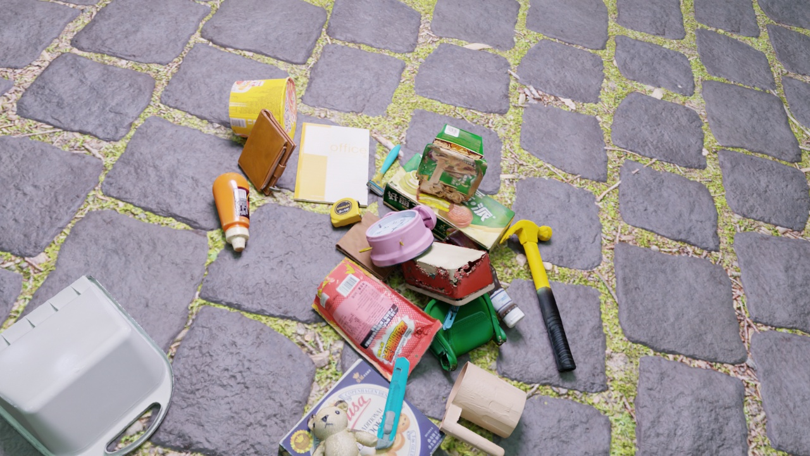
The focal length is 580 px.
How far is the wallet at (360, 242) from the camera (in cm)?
109.1
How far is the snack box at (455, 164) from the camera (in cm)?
109.8
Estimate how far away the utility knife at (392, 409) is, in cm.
88.5
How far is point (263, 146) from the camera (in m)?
1.08
